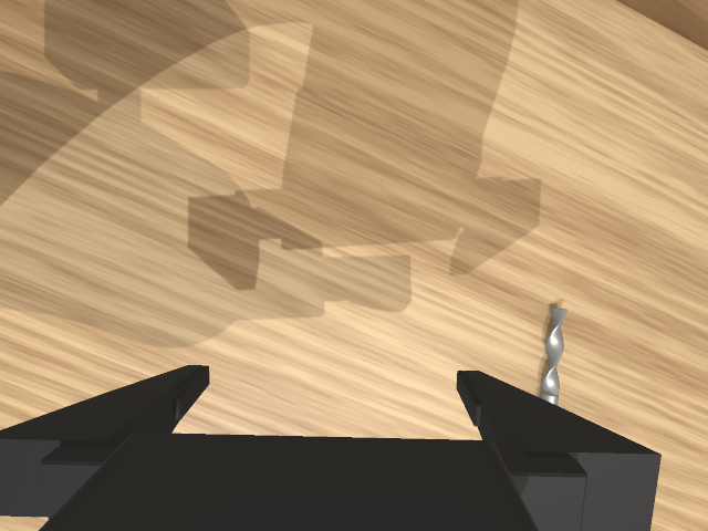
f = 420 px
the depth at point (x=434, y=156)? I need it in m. roughly 0.202 metres
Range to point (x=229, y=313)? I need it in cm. roughly 19.4 centimetres
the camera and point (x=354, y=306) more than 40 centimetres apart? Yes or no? no
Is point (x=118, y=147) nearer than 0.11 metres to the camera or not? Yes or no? no
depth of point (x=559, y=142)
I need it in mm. roughly 209 millimetres
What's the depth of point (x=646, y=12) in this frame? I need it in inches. roughly 8.4 inches
